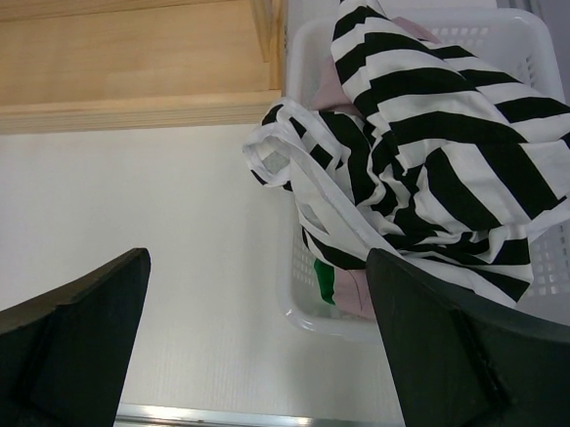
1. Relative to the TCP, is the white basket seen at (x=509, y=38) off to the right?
yes
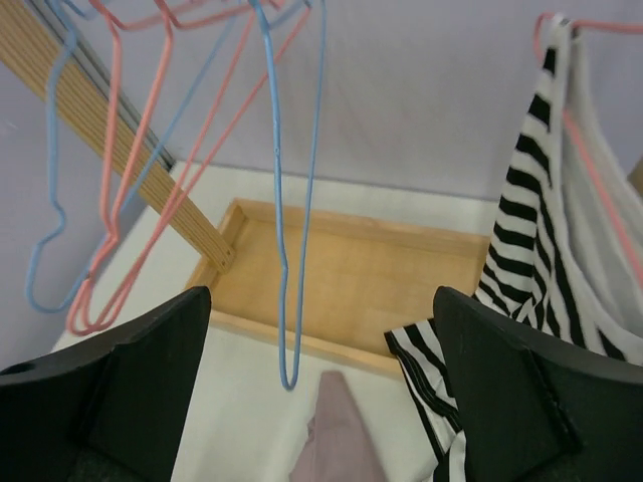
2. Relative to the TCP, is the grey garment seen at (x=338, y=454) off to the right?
yes
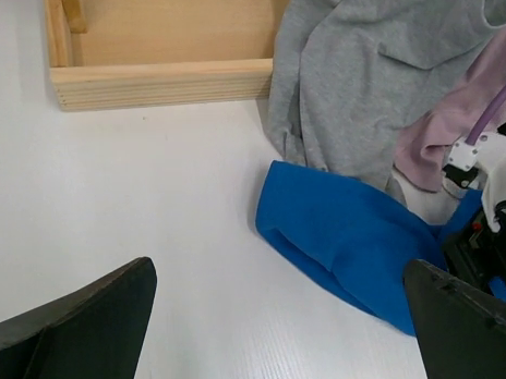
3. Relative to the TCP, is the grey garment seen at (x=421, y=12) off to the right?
yes
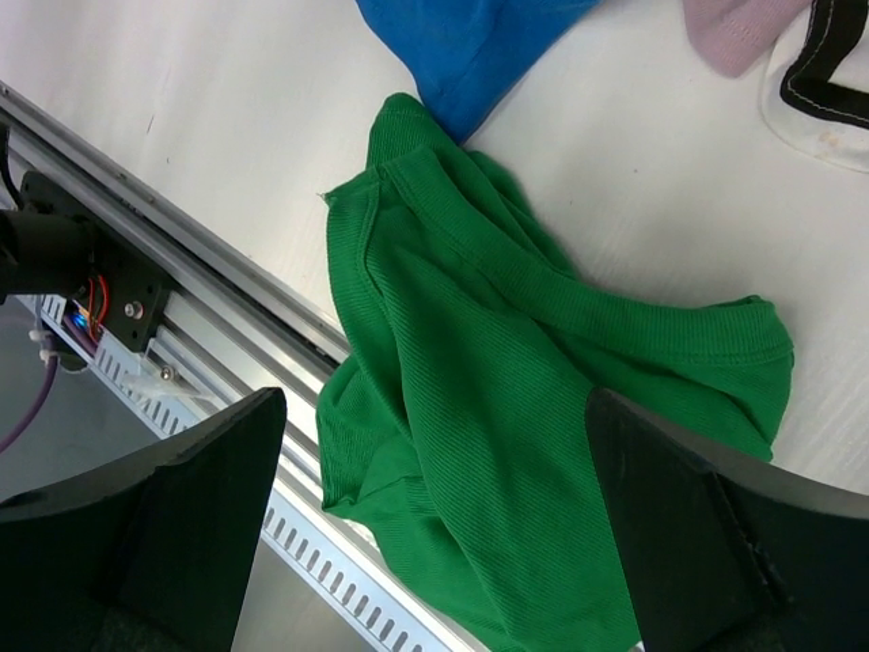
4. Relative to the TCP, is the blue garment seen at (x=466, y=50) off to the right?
yes
